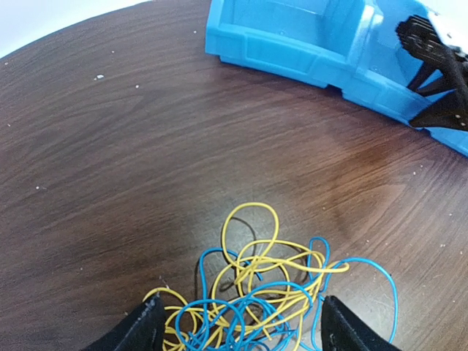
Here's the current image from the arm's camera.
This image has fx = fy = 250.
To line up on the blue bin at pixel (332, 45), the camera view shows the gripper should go up.
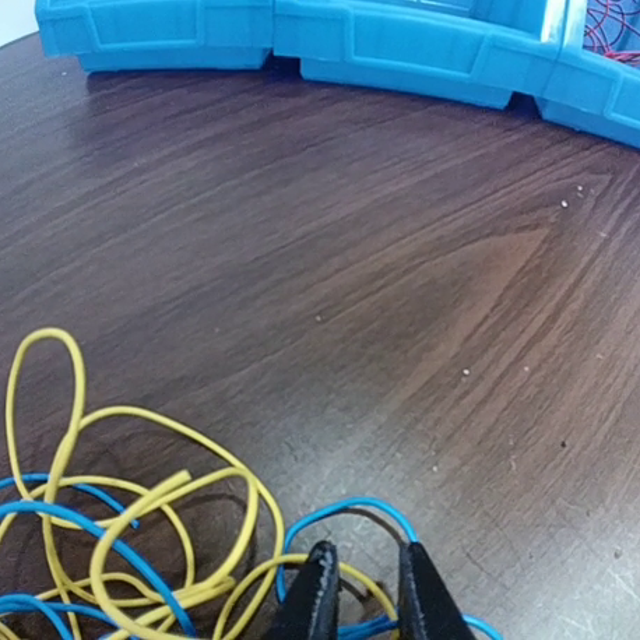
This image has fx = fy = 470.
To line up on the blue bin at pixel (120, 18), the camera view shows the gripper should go up.
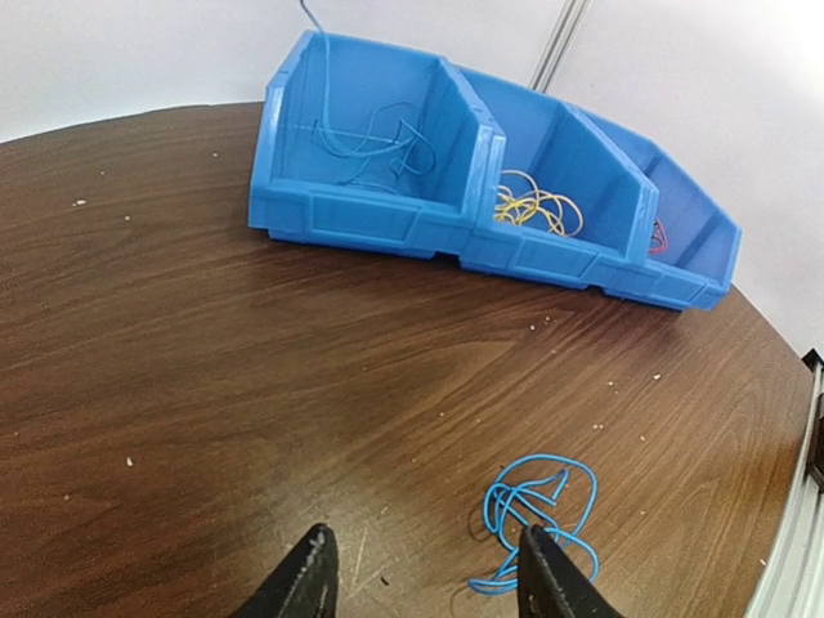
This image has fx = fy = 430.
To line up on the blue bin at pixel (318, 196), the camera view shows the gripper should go up.
